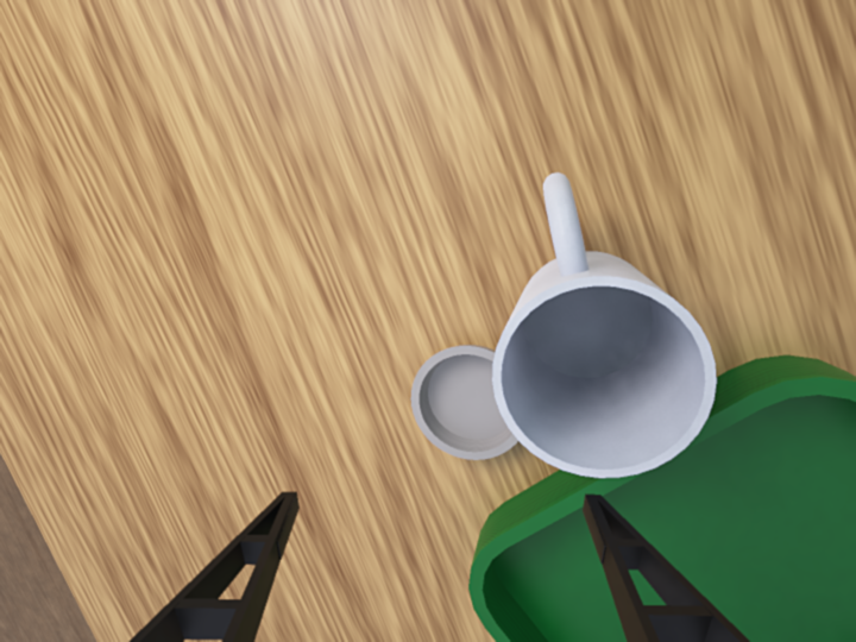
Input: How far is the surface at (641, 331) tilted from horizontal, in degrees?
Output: 0 degrees
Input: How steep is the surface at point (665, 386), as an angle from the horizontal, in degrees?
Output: 90 degrees
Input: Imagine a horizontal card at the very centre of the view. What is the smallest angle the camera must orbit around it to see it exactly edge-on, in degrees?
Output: 70 degrees
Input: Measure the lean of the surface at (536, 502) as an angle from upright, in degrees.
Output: 0 degrees
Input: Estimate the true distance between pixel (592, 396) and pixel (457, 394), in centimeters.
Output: 7.9 centimetres
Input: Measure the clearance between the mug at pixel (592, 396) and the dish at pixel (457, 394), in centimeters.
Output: 0.9 centimetres
